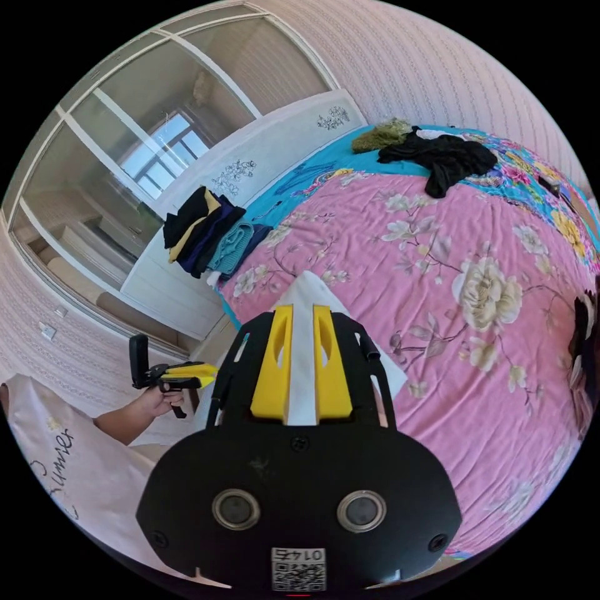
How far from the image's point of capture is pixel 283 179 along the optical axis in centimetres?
114.6

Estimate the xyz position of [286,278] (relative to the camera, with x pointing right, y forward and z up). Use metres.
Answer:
(-0.039, 0.580, 0.090)

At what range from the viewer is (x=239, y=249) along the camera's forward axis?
0.739 meters

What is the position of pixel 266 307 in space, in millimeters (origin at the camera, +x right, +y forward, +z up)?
(-104, 569, -8)

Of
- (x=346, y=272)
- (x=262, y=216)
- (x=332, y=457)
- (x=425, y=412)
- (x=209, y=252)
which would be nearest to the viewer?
(x=332, y=457)

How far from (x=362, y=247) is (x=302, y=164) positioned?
3.894 ft

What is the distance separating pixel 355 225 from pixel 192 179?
3.672ft

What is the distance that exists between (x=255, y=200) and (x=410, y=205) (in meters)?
1.071

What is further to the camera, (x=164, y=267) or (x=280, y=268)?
(x=164, y=267)

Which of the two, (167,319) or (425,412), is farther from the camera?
(167,319)

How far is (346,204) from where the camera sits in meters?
0.633

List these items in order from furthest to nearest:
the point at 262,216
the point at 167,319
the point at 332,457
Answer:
the point at 167,319
the point at 262,216
the point at 332,457

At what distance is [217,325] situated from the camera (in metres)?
1.749

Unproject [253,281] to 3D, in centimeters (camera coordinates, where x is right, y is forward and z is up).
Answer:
(-17.5, 66.6, 9.3)

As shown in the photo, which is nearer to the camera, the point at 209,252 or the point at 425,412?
the point at 425,412

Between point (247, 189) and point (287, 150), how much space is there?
47.1cm

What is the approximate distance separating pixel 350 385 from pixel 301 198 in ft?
3.395

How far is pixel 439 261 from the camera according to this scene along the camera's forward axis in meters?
0.364

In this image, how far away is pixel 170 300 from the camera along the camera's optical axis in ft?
4.432

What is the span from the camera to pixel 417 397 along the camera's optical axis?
0.261 metres

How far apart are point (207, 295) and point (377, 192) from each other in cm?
158.1

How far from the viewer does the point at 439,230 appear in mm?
388

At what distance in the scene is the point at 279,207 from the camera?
0.952 metres
